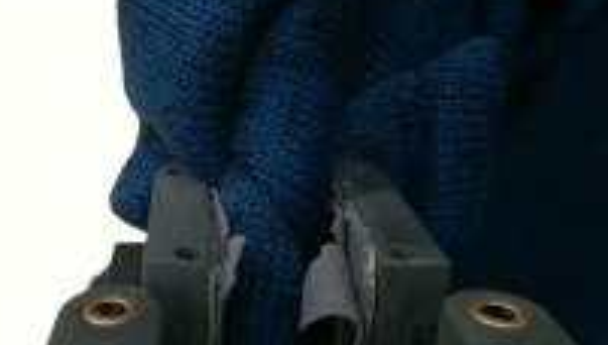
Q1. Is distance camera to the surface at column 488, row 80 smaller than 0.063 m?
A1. No

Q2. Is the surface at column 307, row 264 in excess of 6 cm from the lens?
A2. Yes

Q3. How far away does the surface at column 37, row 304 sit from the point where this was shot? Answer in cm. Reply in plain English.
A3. The distance from the camera to the surface at column 37, row 304 is 19.7 cm.

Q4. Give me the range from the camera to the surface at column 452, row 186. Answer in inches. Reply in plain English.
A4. In this image, the depth of the surface at column 452, row 186 is roughly 3.8 in.

